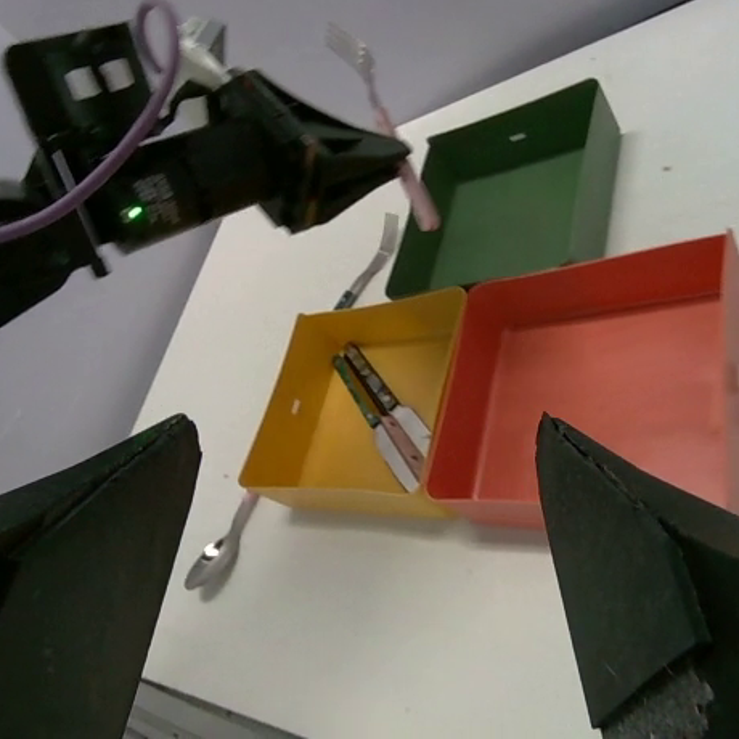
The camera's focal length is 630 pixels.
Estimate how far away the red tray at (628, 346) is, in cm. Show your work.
Real size ≈ 19.8 cm
Edge pixels: (446, 390), (737, 374)
Size in the image = √((737 - 446)² + (390 - 374)²) = 291 px
Depth = focal length · real size / size in the image = 630 · 19.8 / 291 = 42.9 cm
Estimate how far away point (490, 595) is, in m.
0.437
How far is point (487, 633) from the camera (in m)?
0.426
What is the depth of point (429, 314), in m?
0.564
